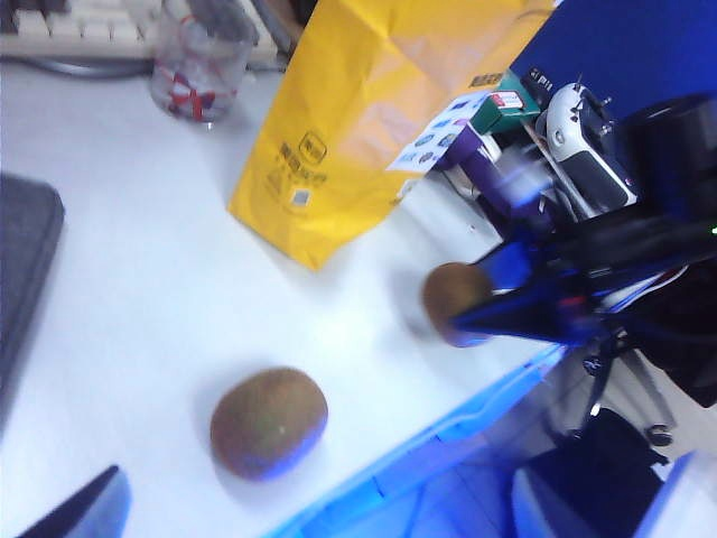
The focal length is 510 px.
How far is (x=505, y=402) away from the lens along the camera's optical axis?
0.79 meters

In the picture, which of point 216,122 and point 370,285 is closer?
point 370,285

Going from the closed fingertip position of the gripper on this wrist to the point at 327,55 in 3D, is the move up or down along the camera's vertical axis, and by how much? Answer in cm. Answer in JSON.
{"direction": "up", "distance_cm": 16.9}

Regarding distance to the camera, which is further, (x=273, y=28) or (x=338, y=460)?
(x=273, y=28)

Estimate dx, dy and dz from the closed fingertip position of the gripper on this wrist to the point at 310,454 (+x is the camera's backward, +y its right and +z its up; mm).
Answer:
(-241, -28, -83)

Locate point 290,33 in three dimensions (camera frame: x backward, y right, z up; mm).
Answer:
(-622, -94, 289)

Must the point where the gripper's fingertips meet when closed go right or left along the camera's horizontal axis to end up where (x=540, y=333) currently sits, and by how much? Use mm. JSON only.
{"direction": "right", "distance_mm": 129}

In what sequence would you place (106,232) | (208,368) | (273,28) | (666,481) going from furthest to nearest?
(273,28) > (666,481) > (106,232) > (208,368)

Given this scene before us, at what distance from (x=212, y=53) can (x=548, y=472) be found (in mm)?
1094

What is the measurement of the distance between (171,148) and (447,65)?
26.5cm

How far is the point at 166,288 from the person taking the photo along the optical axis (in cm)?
36.3

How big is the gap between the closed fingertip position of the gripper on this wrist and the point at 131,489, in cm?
23.6

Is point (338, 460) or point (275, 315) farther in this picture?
point (275, 315)

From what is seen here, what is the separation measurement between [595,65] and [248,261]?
663mm

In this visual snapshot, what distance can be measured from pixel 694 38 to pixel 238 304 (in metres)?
0.71

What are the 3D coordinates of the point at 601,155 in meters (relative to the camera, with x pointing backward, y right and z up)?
(-0.646, 0.294, 0.146)

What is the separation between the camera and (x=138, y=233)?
14.95 inches

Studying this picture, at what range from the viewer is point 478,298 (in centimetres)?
43.0

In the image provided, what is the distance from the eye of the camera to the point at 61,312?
321 millimetres

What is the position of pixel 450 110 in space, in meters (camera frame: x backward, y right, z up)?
(-0.331, 0.054, 0.104)

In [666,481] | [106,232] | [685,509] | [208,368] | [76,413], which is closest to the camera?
[76,413]

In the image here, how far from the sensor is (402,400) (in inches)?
15.49

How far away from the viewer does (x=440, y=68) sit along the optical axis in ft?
0.97

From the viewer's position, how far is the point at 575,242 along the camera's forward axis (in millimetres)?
357

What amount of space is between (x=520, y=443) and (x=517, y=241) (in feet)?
3.40

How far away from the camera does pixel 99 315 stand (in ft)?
1.08

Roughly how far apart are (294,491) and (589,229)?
0.870 feet
